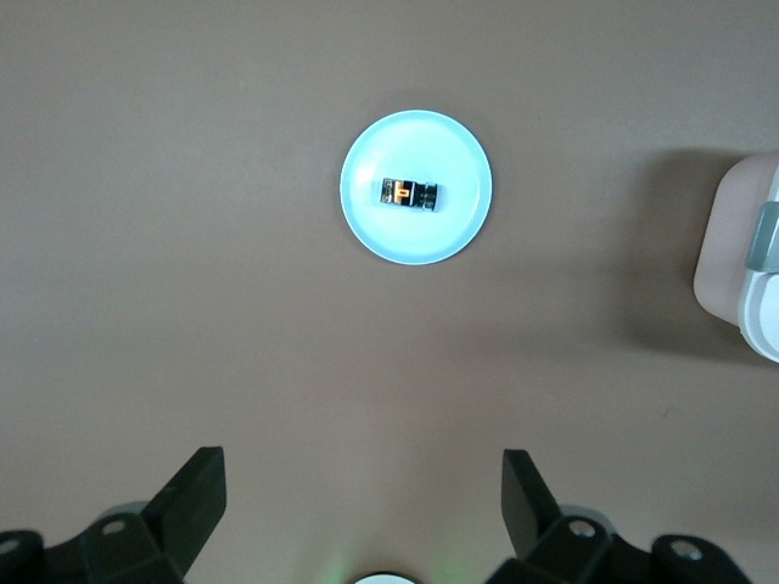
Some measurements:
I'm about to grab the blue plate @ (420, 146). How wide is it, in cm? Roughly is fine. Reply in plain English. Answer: 18 centimeters or so.
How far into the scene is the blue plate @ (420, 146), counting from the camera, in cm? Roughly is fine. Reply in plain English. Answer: Roughly 58 centimeters from the viewpoint.
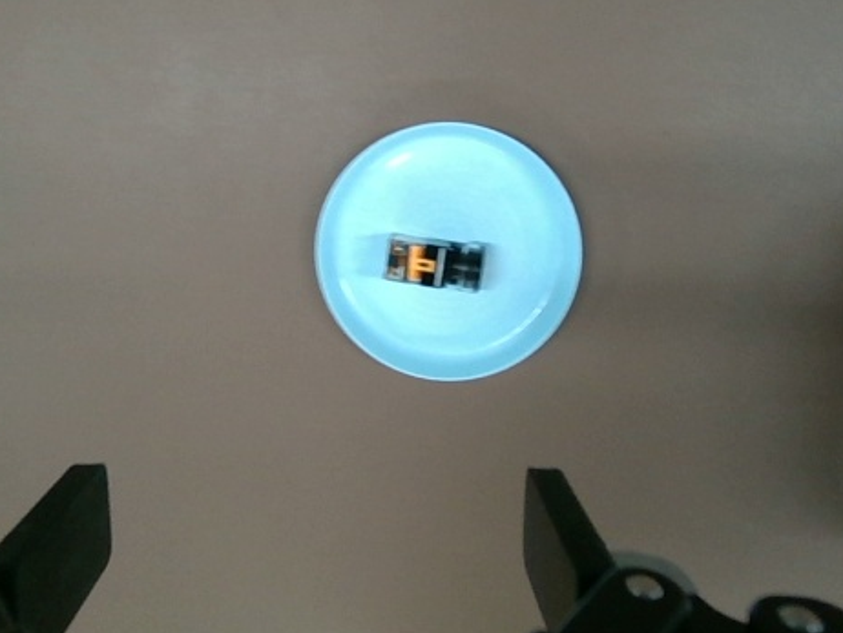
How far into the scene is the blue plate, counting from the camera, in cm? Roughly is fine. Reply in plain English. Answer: Roughly 50 centimeters from the viewpoint.
